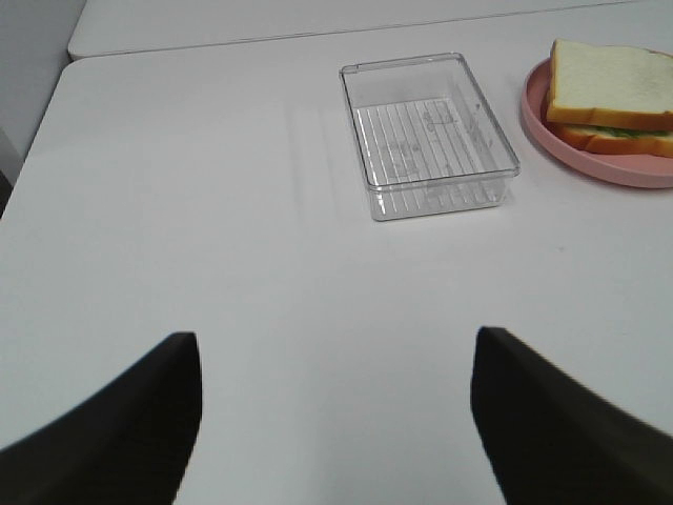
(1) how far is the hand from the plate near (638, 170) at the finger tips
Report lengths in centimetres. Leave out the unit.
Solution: 44.9
